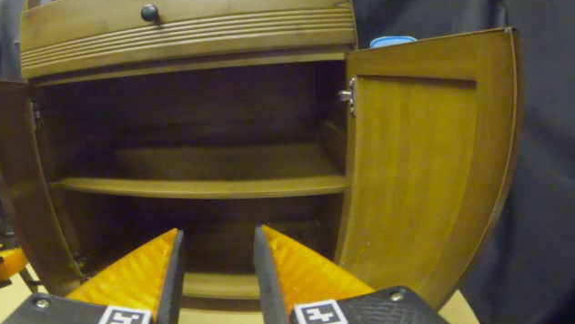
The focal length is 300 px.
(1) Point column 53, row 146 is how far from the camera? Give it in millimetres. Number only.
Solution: 388
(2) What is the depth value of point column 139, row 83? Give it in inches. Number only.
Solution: 25.2
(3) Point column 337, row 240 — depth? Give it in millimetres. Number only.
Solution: 442
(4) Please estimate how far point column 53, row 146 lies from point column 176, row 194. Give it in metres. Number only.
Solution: 0.246
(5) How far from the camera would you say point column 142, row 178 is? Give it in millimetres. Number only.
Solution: 459
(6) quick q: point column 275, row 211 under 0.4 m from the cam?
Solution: no
